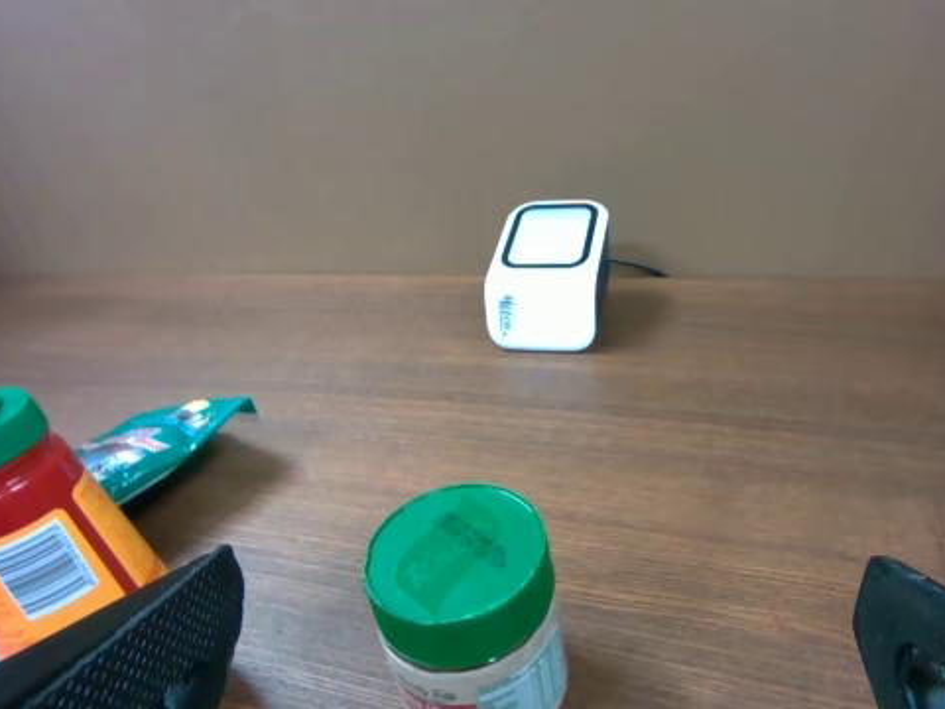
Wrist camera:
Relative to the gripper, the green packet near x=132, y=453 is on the left.
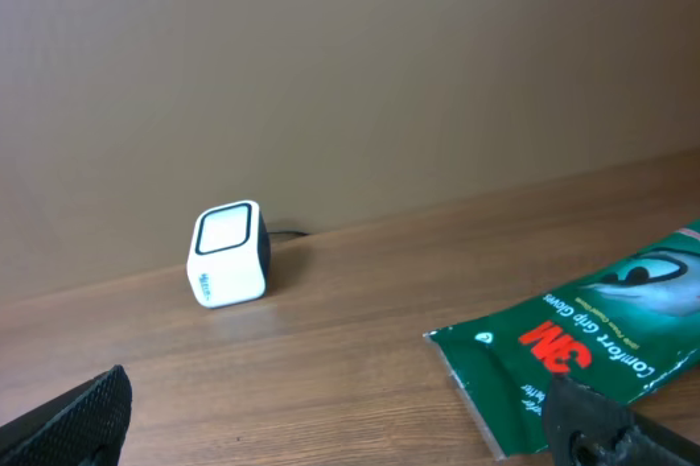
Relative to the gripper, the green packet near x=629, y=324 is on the right.
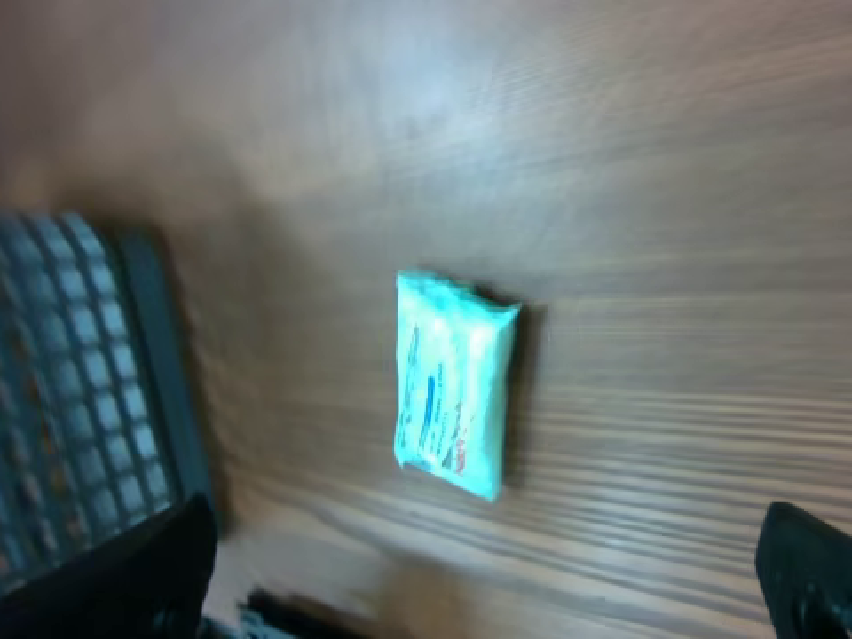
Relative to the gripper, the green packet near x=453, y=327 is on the left.
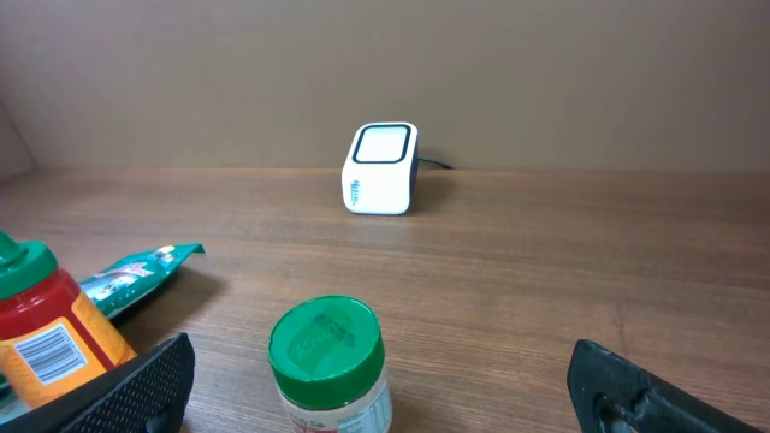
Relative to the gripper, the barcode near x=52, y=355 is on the left.
